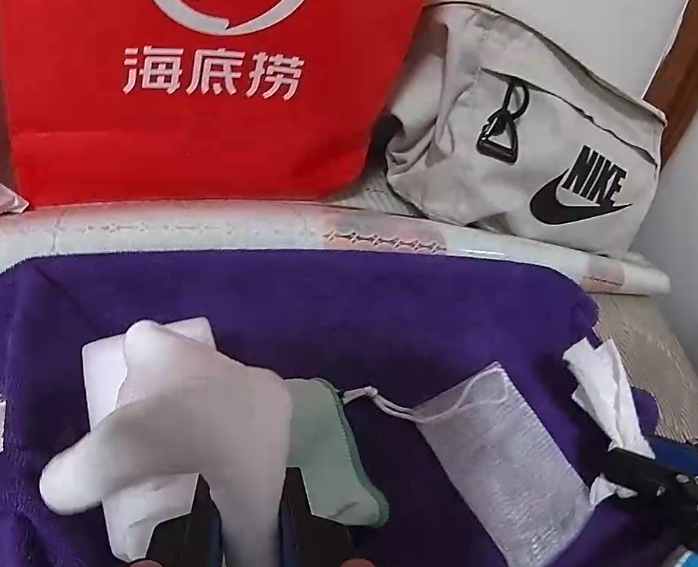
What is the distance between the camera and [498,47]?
0.30m

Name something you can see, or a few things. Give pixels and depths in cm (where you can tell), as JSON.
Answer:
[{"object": "rolled sheet", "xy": [180, 231], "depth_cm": 20.7}, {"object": "white sock", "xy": [195, 414]}, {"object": "pale green cuff", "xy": [332, 452], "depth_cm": 16.4}, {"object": "red paper bag", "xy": [225, 26], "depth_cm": 20.8}, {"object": "purple towel", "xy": [256, 307], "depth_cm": 21.5}]

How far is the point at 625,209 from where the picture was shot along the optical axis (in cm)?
39.4

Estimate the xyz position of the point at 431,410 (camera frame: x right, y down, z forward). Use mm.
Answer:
(42, 61, 224)

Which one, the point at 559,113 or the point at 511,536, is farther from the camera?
the point at 559,113

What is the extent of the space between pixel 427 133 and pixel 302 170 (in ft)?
0.34

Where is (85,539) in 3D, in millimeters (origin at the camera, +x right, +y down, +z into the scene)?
(-79, 78, 110)

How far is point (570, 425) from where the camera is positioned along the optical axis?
0.848ft

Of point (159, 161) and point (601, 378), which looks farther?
point (159, 161)

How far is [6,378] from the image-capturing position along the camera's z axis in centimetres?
12.7

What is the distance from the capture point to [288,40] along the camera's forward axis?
8.98 inches

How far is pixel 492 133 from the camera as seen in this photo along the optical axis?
316 mm

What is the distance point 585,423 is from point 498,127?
20.6 cm

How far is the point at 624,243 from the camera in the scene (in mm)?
424

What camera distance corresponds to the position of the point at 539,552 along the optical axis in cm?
18.5

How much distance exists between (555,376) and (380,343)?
128mm

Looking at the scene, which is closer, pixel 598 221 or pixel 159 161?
pixel 159 161

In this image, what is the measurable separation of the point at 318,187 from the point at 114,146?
0.445 feet
